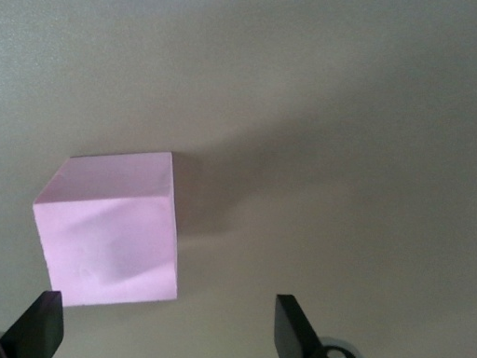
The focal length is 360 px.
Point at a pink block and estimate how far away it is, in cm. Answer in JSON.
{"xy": [108, 230], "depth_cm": 16.3}
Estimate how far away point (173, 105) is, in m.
0.204
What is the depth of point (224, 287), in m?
0.254
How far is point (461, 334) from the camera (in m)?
0.277
